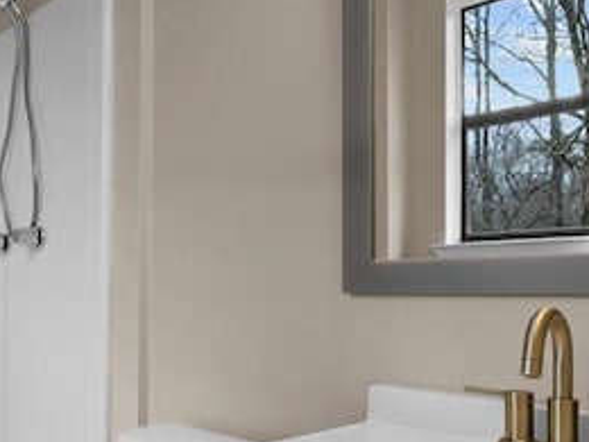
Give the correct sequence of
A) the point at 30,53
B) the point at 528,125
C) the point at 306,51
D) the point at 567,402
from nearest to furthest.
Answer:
the point at 567,402 → the point at 528,125 → the point at 306,51 → the point at 30,53

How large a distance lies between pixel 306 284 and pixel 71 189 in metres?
0.75

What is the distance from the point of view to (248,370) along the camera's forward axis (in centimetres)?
129

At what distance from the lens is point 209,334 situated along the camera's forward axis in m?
1.37

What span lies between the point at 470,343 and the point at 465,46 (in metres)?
0.45

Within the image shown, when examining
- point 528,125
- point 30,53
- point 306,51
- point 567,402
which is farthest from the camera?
point 30,53

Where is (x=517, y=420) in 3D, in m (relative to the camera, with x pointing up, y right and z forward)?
(-0.26, 0.27, 0.92)

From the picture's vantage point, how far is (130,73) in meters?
1.56

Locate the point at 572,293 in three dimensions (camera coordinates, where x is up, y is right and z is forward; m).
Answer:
(-0.10, 0.35, 0.97)

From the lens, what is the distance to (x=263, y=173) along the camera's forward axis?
1319 mm

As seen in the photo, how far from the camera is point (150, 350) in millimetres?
1475

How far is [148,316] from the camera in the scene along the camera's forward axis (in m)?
1.49

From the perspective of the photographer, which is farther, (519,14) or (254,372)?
(254,372)

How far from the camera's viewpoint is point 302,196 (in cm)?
126

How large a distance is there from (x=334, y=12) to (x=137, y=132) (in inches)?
20.8

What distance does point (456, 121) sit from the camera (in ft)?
3.70

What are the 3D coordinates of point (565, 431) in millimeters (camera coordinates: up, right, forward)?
(-262, 318, 888)

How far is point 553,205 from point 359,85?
362 millimetres

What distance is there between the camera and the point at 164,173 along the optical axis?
1503 mm

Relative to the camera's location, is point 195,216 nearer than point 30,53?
Yes

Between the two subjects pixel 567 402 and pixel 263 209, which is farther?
pixel 263 209

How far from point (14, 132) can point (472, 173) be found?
1.32m

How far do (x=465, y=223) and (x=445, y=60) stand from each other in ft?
0.85
